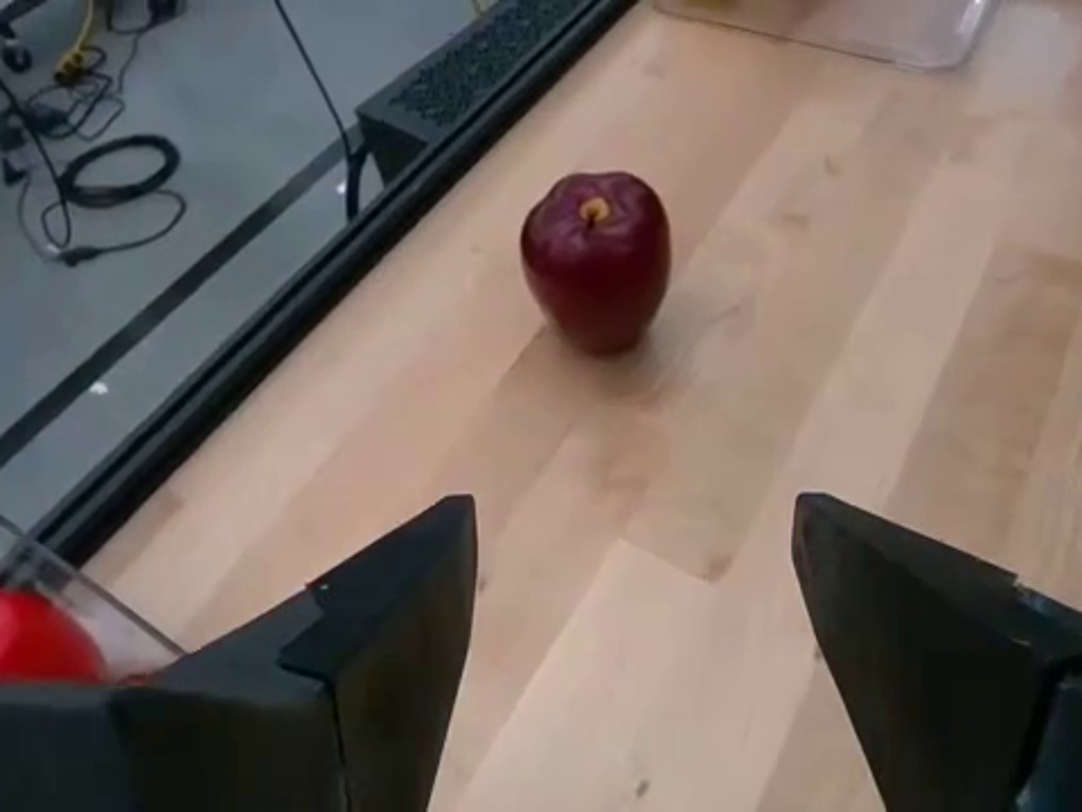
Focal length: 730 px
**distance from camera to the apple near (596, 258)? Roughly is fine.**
31 cm

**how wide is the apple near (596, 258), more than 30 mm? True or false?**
true

